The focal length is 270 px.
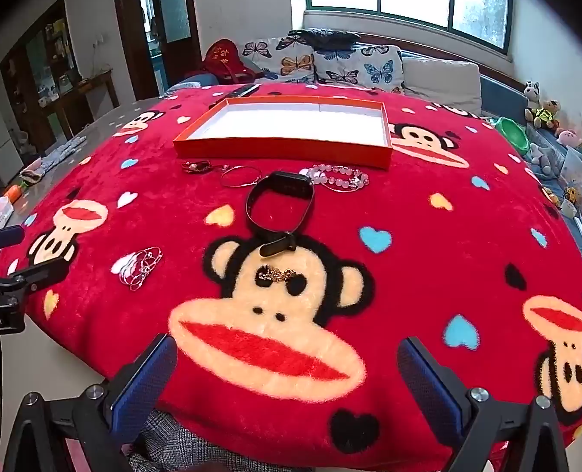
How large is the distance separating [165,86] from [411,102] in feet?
9.655

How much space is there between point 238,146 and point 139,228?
0.162 m

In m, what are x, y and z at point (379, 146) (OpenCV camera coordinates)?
(0.102, -0.106, 0.283)

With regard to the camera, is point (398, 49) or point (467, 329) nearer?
point (467, 329)

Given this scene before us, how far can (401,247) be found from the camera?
220mm

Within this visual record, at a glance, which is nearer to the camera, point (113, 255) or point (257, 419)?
point (257, 419)

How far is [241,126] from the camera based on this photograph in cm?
41.5

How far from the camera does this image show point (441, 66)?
130.0 cm

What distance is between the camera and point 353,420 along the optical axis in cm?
12.7

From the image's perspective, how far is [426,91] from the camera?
142.9 centimetres

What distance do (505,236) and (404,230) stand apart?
0.134m

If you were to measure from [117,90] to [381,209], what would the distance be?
3080mm

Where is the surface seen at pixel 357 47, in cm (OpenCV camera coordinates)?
(46.7, -133.5, 146.5)

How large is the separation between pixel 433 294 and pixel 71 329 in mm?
316

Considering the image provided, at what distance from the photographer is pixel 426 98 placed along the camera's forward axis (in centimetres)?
145.1

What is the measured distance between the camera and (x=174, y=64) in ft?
7.327

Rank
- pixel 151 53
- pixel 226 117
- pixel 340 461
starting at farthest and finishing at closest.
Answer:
pixel 151 53 > pixel 226 117 > pixel 340 461

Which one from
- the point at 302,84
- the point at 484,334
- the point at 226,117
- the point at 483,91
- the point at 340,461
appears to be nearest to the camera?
the point at 340,461

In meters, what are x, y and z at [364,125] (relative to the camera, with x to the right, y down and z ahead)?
(0.120, -0.183, 0.396)

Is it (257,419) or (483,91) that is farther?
(483,91)

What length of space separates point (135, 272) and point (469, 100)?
2041 millimetres

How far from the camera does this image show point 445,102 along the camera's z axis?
1.414m

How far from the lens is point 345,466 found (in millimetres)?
119
